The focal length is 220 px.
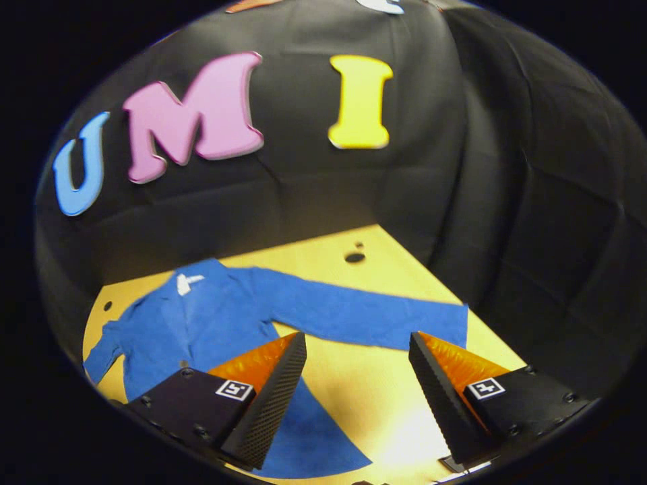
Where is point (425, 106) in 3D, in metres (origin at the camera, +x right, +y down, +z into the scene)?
(0.267, -0.440, 0.438)

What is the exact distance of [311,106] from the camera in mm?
396

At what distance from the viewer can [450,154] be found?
0.551 m

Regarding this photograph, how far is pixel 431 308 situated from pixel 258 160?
1.687ft

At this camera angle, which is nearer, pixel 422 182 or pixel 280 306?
pixel 280 306

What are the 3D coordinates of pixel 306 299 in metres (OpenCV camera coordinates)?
(-0.036, 0.127, 0.410)

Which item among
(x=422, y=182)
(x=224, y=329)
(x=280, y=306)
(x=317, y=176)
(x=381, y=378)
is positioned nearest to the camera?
(x=381, y=378)

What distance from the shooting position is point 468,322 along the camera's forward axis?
0.308 metres

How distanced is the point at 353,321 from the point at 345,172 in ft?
1.324

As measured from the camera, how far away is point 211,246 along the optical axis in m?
0.555

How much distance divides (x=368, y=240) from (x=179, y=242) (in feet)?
1.804

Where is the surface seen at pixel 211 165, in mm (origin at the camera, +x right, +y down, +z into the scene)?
(-263, -200, 420)

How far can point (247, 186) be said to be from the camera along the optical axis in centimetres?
48.2

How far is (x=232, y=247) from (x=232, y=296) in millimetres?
209

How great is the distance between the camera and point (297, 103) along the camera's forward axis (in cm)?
38.3

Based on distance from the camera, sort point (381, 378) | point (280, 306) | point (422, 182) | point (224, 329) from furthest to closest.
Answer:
point (422, 182) → point (280, 306) → point (224, 329) → point (381, 378)

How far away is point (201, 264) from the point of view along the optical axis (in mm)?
524

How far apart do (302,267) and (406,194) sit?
1.314 ft

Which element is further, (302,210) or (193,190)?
(302,210)

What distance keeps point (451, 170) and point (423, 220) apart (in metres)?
0.231

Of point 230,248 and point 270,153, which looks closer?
point 270,153

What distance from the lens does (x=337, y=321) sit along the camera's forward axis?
35.5 cm

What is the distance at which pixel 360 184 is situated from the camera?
561mm
